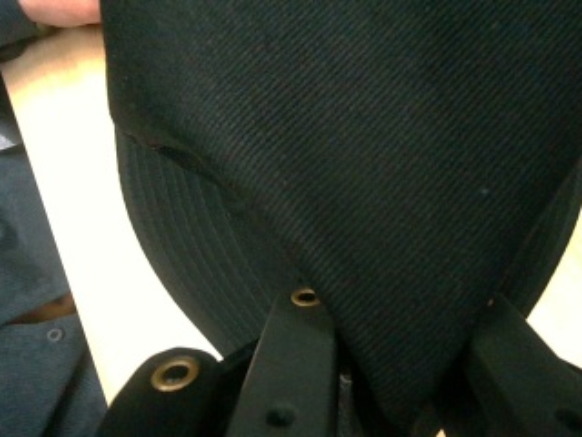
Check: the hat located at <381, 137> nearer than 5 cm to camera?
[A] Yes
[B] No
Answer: [B]
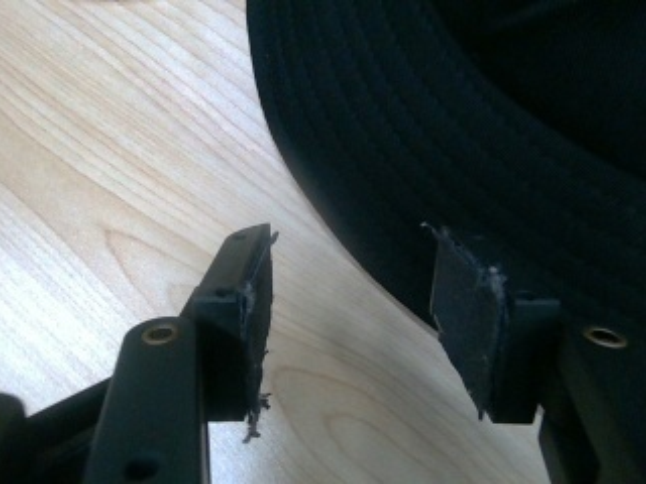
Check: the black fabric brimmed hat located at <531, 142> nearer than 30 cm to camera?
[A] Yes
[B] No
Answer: [A]
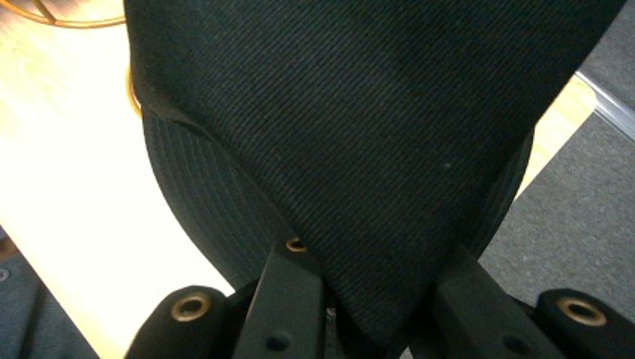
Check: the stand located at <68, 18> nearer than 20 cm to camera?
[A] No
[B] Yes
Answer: [A]
